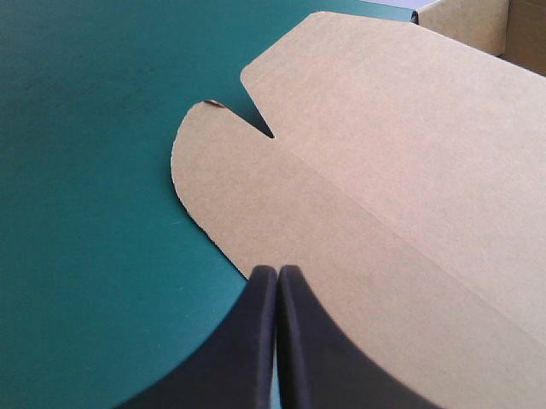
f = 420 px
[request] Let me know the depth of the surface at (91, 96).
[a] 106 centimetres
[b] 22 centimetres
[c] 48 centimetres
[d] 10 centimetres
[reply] [c]
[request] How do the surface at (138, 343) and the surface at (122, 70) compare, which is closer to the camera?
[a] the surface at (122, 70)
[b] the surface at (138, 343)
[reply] [b]
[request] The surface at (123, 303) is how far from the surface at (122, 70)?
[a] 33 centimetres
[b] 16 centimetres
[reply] [a]
